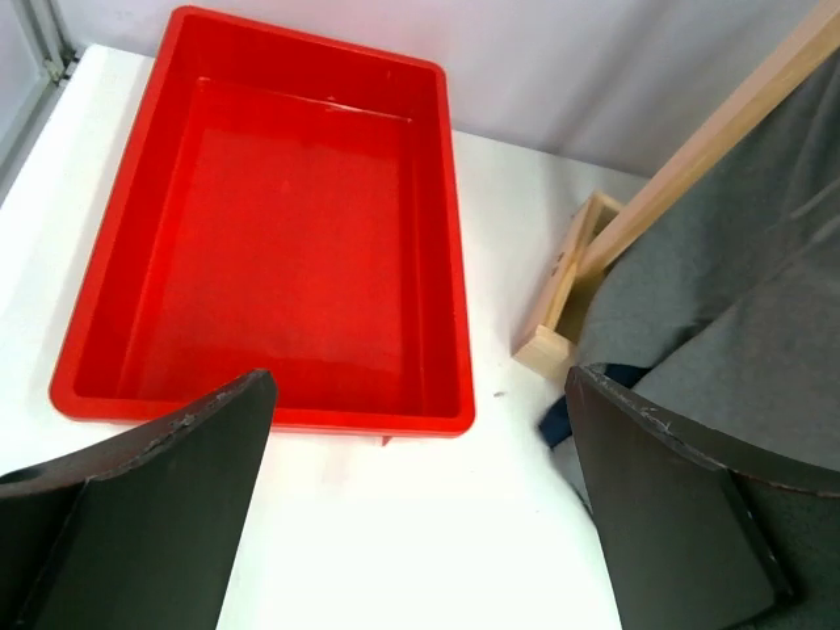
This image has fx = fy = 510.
For someone behind the camera facing the same way, is the red bin at pixel (263, 223) on their right-hand side?
Answer: no
If someone blew on the grey shorts at pixel (735, 315) from the side facing away from the middle of the photo, which way would it drift in the image, left or right?
Answer: left
From which side should air be blown at the grey shorts at pixel (735, 315) to move it away from the photo's middle, left or right?
Answer: left
Where should a highlight box go to cover the red bin at pixel (263, 223), left or right?
Answer: left
